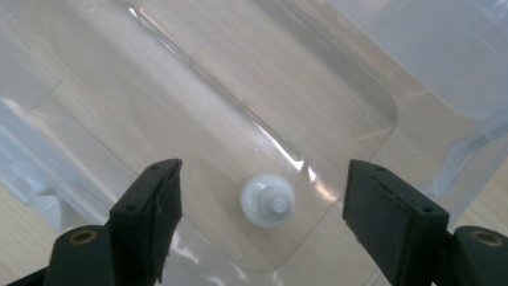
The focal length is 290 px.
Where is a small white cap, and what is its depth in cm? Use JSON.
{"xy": [266, 195], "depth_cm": 21.6}
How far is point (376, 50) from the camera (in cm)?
23.0
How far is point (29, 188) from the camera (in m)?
0.110
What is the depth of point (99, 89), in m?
0.215
